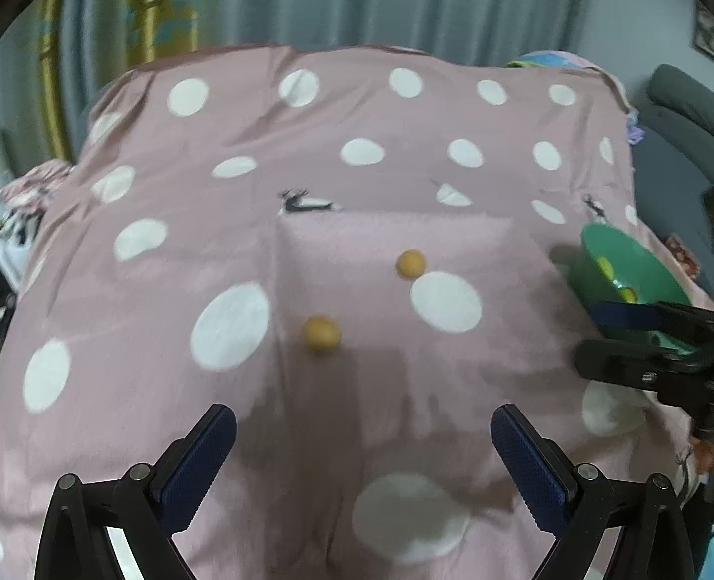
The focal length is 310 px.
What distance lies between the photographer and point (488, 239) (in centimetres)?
31.9

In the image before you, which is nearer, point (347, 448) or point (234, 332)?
point (347, 448)

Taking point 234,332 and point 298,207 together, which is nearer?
point 234,332

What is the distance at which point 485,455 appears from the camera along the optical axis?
17.1 cm

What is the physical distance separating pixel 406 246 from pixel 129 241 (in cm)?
31.0

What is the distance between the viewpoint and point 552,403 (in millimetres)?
197

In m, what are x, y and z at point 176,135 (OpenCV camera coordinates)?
(-0.295, -0.259, 0.393)

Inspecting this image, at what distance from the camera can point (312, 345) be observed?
0.676 ft

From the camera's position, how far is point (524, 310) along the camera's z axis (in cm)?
25.7

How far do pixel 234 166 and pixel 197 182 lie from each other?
2.62 inches

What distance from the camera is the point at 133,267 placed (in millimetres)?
251

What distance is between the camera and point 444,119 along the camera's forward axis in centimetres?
50.6

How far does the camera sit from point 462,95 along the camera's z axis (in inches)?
19.99

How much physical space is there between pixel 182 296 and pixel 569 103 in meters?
0.82

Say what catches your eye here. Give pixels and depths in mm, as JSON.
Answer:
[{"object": "pink spotted cloth", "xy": [367, 142], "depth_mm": 473}, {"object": "tan ball-shaped fruit", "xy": [321, 333], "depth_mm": 206}]

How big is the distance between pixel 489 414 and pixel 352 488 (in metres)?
0.11

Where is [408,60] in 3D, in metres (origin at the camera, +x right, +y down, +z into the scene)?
(0.097, -0.460, 0.477)

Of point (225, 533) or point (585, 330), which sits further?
point (585, 330)
